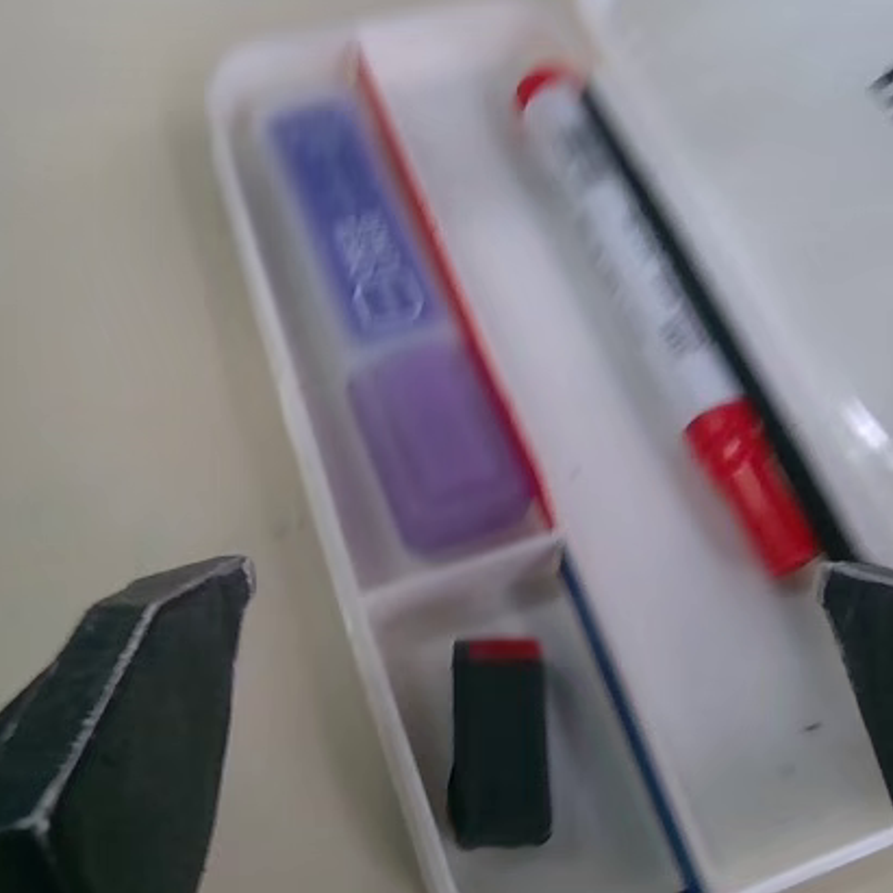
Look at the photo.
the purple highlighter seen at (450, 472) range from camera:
6.2 in
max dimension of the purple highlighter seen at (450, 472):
1.5 in
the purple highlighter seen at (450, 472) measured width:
1.0 in
